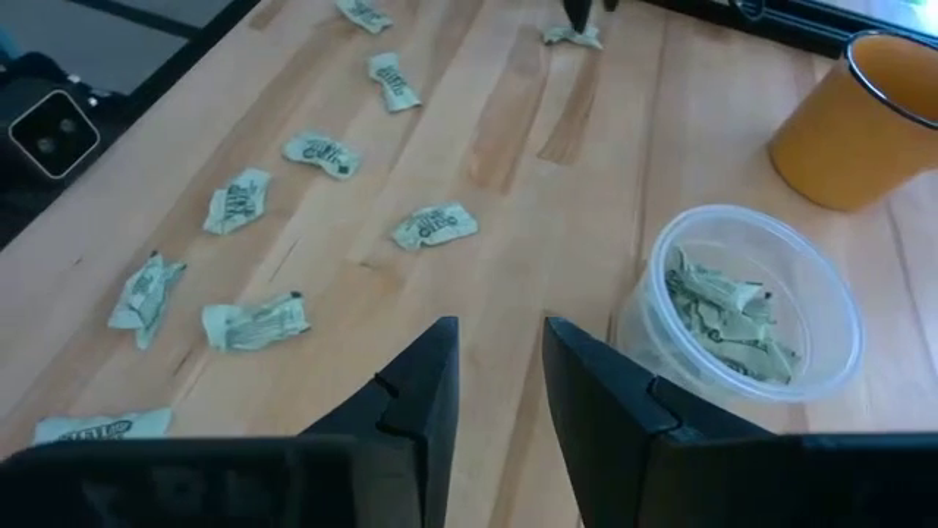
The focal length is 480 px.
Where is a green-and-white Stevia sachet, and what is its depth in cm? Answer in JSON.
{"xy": [236, 206], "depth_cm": 31.0}
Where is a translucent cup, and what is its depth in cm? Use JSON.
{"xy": [730, 236], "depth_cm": 26.6}
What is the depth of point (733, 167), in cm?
40.1
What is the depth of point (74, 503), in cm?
3.7
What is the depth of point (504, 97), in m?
0.407
